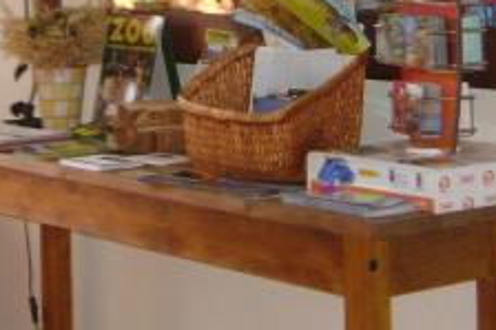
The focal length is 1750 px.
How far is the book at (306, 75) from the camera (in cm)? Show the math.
Opposite edges: (253, 58), (352, 58)
Real size ≈ 17.3 cm
Size in pixels = 352 − 253 = 99 px
Depth = focal length × real size ÷ size in pixels = 1750 × 17.3 ÷ 99 = 305.8 cm
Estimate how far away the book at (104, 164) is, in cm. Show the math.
Opposite edges: (58, 163), (141, 163)
Real size ≈ 15.6 cm
Size in pixels = 141 − 58 = 83 px
Depth = focal length × real size ÷ size in pixels = 1750 × 15.6 ÷ 83 = 328.9 cm
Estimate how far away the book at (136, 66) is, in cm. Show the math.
Opposite edges: (163, 16), (93, 120)
Real size ≈ 26.1 cm
Size in pixels = √((163 − 93)² + (120 − 16)²) = 125 px
Depth = focal length × real size ÷ size in pixels = 1750 × 26.1 ÷ 125 = 365.4 cm
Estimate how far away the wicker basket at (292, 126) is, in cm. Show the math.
Opposite edges: (180, 111), (363, 111)
Real size ≈ 31.4 cm
Size in pixels = 363 − 180 = 183 px
Depth = focal length × real size ÷ size in pixels = 1750 × 31.4 ÷ 183 = 300.3 cm
